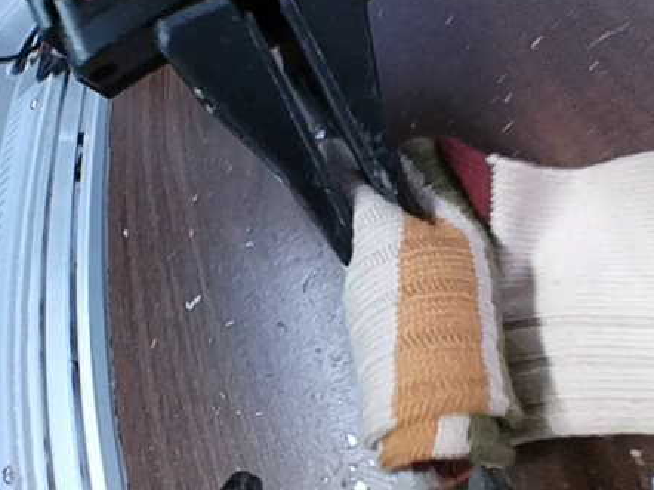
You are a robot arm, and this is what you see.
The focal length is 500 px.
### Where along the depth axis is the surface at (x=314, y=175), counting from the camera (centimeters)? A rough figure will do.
approx. 12 centimeters

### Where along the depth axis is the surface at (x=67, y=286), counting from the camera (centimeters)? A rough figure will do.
approx. 24 centimeters

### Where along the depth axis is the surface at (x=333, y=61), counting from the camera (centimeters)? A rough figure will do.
approx. 11 centimeters

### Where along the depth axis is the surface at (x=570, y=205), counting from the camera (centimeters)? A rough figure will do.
approx. 14 centimeters

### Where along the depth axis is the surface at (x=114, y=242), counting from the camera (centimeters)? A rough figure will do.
approx. 24 centimeters

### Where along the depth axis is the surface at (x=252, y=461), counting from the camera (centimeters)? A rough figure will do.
approx. 16 centimeters

